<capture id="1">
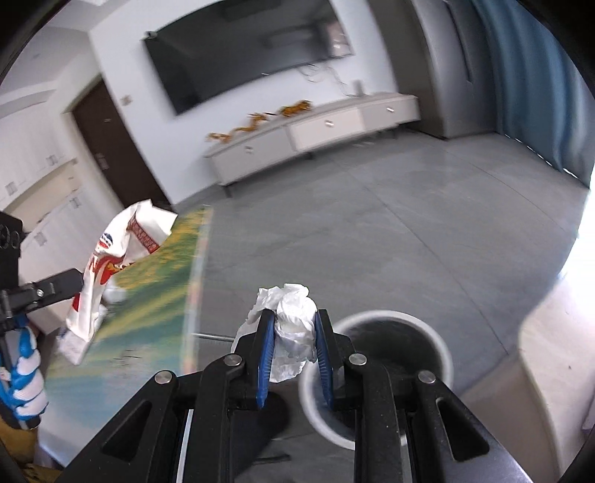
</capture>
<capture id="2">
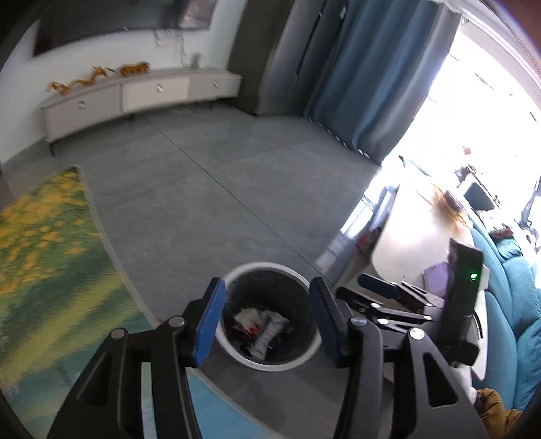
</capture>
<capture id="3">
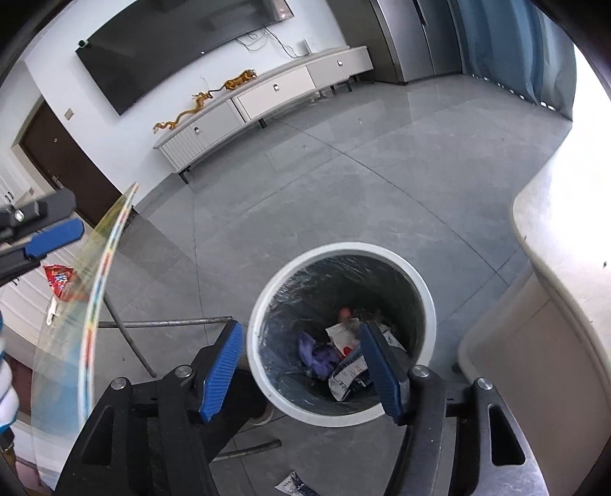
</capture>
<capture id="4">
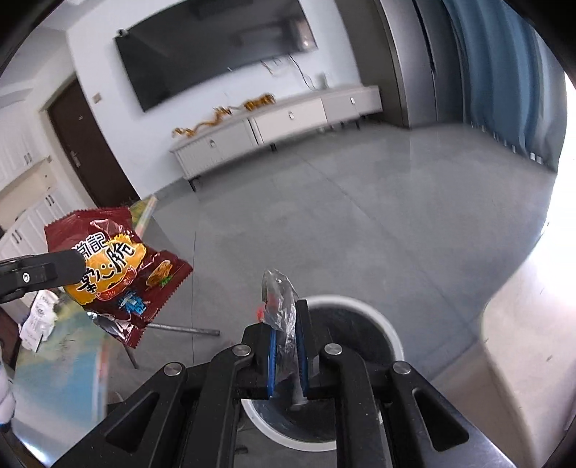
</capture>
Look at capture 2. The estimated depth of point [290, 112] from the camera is 2.20 metres.
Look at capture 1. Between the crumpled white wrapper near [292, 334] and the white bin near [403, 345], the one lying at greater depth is the white bin.
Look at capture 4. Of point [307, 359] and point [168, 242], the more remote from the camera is point [168, 242].
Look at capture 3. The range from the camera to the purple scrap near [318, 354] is 0.40 metres.
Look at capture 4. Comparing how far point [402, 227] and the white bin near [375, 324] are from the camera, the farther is point [402, 227].
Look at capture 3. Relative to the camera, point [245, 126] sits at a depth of 1.46 metres.
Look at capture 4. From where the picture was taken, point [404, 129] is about 1.59 metres away.
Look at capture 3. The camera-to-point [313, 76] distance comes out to 1.34 metres.
